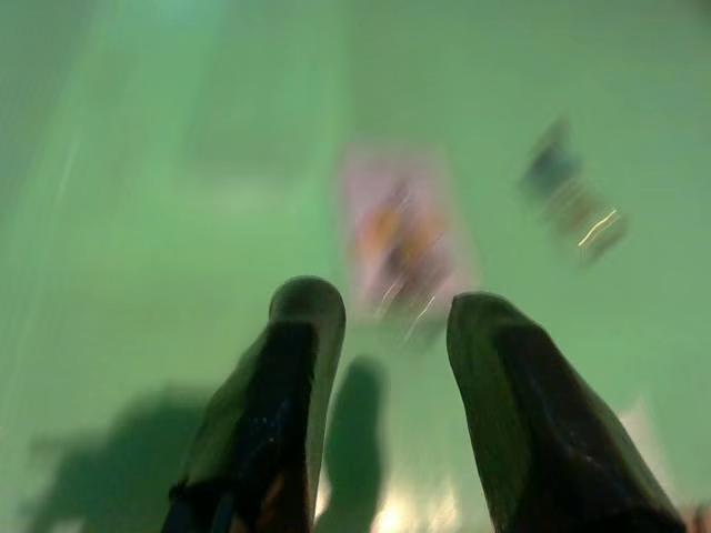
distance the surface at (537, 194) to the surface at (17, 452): 251 mm
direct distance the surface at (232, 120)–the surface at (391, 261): 110 mm
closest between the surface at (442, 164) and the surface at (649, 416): the surface at (649, 416)
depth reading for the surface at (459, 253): 217 mm
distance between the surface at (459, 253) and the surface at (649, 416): 111 mm
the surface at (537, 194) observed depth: 245 mm
